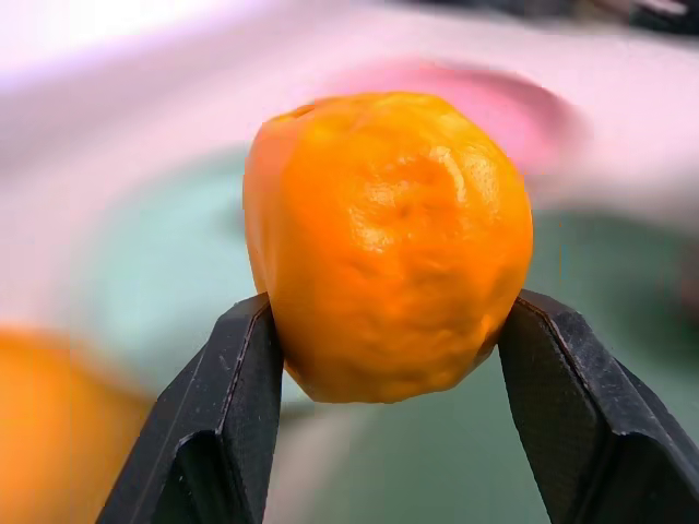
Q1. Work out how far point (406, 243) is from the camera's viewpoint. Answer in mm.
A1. 75 millimeters

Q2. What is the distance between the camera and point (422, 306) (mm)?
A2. 76 millimeters

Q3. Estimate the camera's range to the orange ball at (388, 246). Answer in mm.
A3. 74 millimeters

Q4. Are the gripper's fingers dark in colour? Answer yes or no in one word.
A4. Yes

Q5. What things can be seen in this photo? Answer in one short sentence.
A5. There is a shiny orange round object between two black gripper fingers, with another orange shape and blurry pink and green shapes behind.

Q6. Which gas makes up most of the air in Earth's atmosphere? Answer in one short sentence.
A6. Nitrogen makes up most of the air in Earth's atmosphere.

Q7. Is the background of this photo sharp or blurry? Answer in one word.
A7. Blurry

